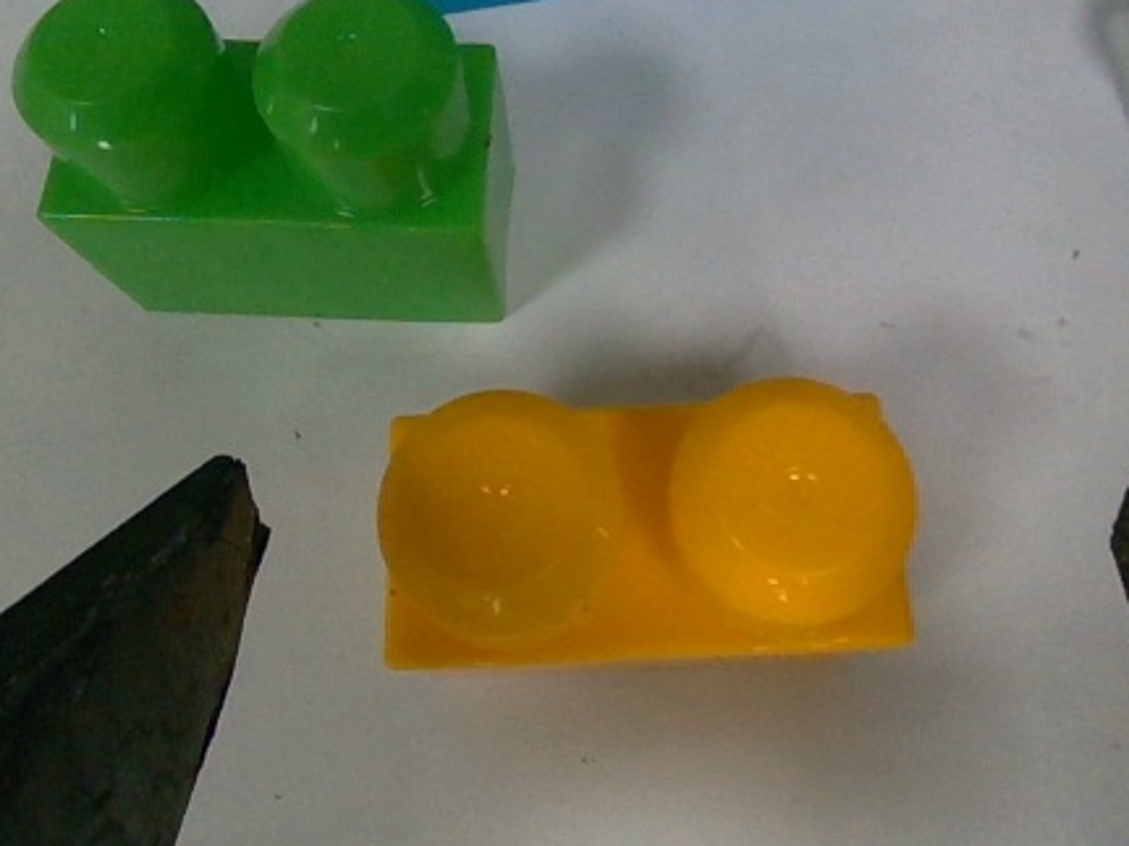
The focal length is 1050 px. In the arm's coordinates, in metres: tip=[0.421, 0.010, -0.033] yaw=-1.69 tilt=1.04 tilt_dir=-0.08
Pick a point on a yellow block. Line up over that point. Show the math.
Yellow block: pixel (645, 530)
Spot straight below the gripper: (677, 525)
Offset right in the picture ~ -0.003 m
Offset up in the picture ~ 0.004 m
Picture right, in the arm's axes = (cos(yaw), sin(yaw)) = (cos(-1.69), sin(-1.69)) = (-0.119, -0.993)
Picture up, in the arm's axes = (-sin(yaw), cos(yaw)) = (0.993, -0.119)
Move = offset right * picture right + offset up * picture up = -0.003 * (-0.119, -0.993) + 0.004 * (0.993, -0.119) = (0.004, 0.003) m
Target = tip + move = (0.421, 0.010) + (0.004, 0.003) = (0.425, 0.013) m
Distance to move = sqrt(0.004**2 + 0.003**2) = 0.005 m
Lined up before moving (within 0.02 m)? 0.005 < 0.02, so yes
